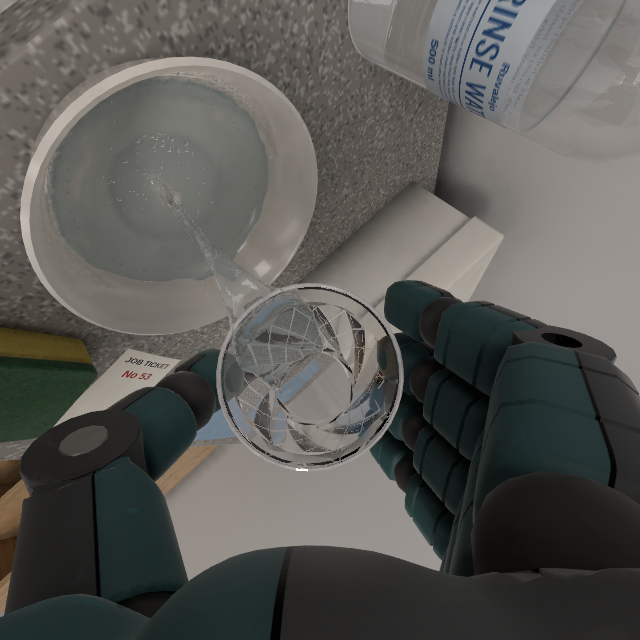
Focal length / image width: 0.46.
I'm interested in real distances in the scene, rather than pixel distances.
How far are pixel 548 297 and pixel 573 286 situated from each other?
0.048m

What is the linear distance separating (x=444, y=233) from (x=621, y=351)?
0.274m

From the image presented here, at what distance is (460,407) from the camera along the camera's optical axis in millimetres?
113

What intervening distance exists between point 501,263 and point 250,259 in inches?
14.81

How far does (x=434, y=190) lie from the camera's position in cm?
44.0

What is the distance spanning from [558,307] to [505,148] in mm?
226

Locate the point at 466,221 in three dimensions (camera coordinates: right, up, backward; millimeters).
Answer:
(154, 104, -329)

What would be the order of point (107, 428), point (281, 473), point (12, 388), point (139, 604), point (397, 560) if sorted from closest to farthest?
point (397, 560), point (139, 604), point (107, 428), point (12, 388), point (281, 473)

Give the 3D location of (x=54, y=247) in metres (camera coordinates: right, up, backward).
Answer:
(-0.112, 0.031, -0.132)

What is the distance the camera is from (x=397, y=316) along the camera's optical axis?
144 mm

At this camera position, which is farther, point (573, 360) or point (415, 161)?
point (415, 161)

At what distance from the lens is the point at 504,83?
0.142 m

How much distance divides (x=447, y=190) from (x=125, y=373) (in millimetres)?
429

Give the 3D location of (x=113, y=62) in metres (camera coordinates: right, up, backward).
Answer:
(-0.088, 0.109, -0.133)

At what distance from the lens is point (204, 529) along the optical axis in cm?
101.9

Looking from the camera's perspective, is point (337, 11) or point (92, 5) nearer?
point (92, 5)

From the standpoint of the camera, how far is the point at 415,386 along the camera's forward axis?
0.453 feet

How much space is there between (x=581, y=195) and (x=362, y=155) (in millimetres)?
203

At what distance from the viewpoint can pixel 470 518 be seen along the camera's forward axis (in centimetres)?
7.1

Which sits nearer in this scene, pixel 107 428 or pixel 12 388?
pixel 107 428

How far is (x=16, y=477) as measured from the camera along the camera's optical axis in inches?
43.24

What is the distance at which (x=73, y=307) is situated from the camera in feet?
0.444

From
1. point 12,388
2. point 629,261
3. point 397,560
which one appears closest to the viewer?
point 397,560
